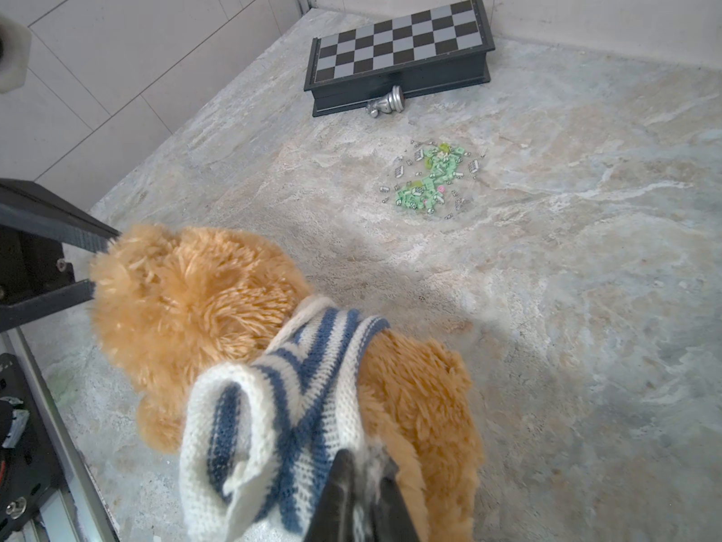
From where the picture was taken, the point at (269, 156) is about 17.5 inches away.
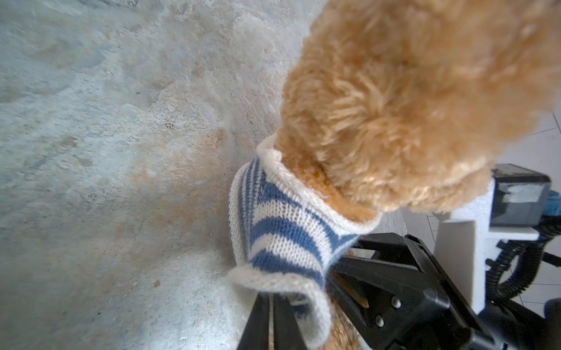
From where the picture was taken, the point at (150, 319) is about 4.7 inches away.
